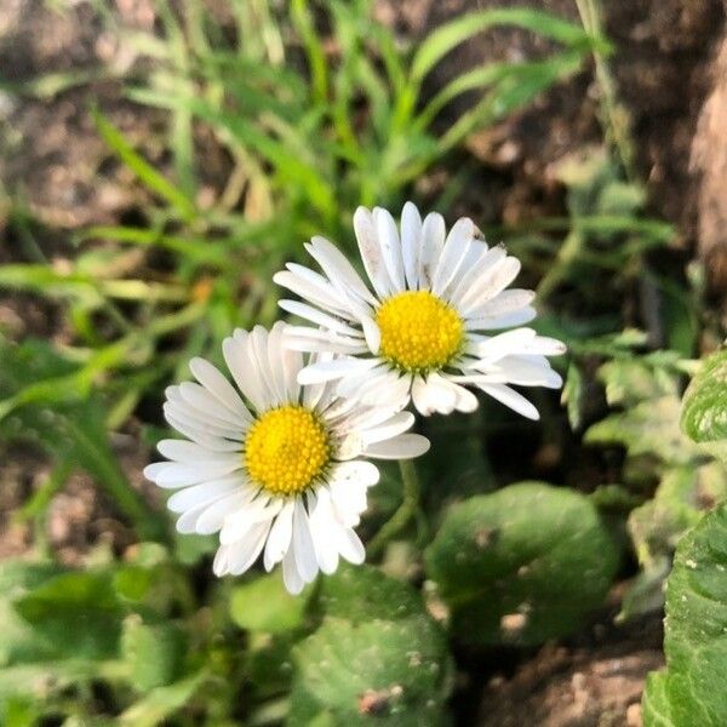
**Question:** Roughly how long would you say the white daisy at x=419, y=316 is?
**Answer:** around 0.9 in

**Question:** How far away does the white daisy at x=419, y=316 sit from the point where this was shot?
**Answer:** around 4.5 in

**Question:** The white daisy at x=419, y=316 from the flower stem at x=401, y=510, distance?
**Answer:** around 0.8 in

